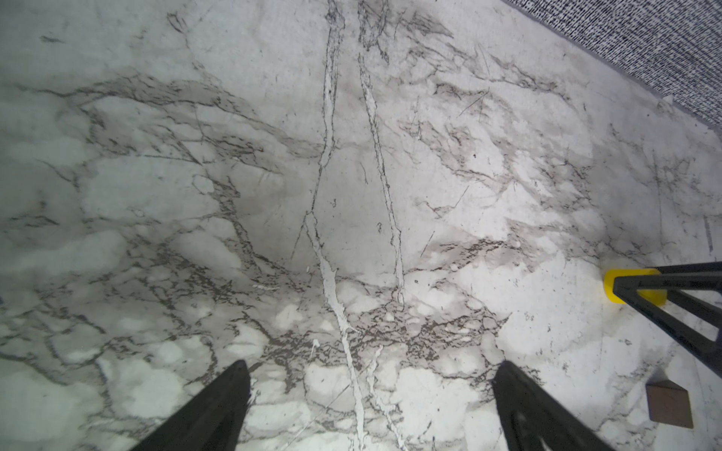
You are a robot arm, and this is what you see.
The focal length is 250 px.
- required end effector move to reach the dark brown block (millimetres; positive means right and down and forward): (+270, +141, +75)
